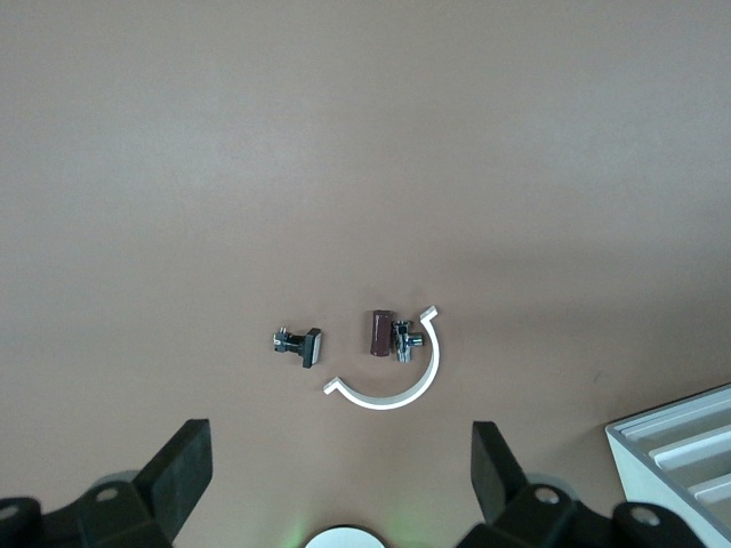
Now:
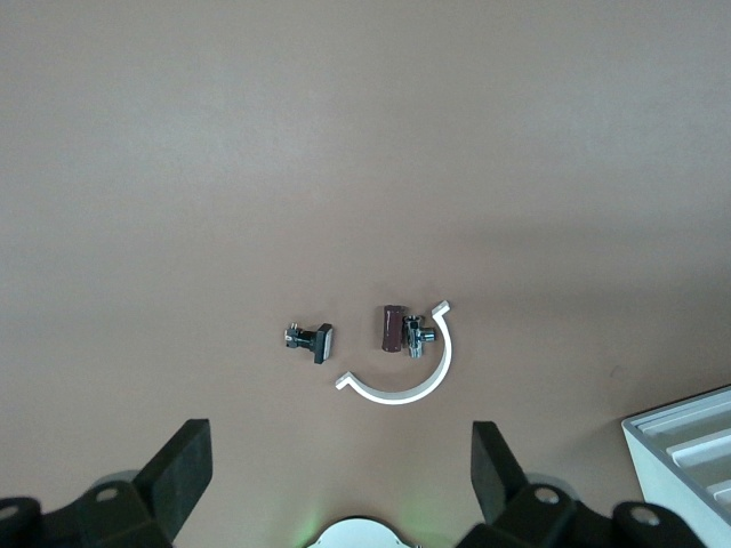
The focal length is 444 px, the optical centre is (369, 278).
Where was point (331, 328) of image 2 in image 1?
[320, 332]
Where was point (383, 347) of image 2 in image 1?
[371, 352]
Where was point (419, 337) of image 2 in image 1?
[407, 342]
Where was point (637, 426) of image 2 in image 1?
[621, 431]
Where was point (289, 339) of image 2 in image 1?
[278, 343]
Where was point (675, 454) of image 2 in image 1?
[657, 457]
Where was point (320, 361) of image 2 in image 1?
[308, 365]
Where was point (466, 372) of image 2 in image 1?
[453, 378]
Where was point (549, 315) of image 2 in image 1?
[535, 321]
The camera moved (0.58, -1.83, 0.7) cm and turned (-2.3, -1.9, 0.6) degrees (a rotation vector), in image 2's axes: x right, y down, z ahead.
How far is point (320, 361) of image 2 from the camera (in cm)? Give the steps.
Match in image 1: (308, 365)
Lens distortion: small
With the camera's turn undone = (308, 365) rotated by (2.3, 1.9, -0.6) degrees = (324, 347)
Parallax in y = 347 - 361 = -14 px
Pixels from centre = 347 - 278 = 69 px
Depth = (focal length * move down - pixels from centre * move ahead) / parallax = (444 * (-1.83) - 69 * 0.7) / (-14) = (-812.52 - 48.3) / (-14) = -860.82 / (-14) = 61.5 cm
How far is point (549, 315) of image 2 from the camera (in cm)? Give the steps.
Match in image 1: (535, 321)
Lens distortion: small
With the camera's turn undone = (535, 321) rotated by (2.3, 1.9, -0.6) degrees = (552, 302)
Parallax in y = 302 - 315 = -13 px
Pixels from centre = 302 - 278 = 24 px
Depth = (focal length * move down - pixels from centre * move ahead) / parallax = (444 * (-1.83) - 24 * 0.7) / (-13) = (-812.52 - 16.8) / (-13) = -829.32 / (-13) = 63.8 cm
